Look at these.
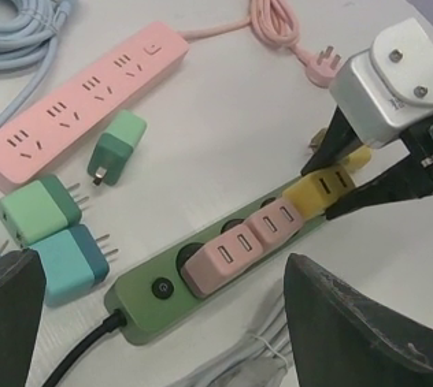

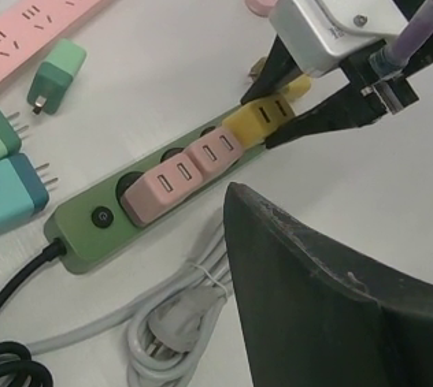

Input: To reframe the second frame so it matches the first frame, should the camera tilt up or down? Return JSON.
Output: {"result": "up"}
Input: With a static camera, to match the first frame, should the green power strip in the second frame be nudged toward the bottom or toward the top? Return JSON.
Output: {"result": "toward the bottom"}
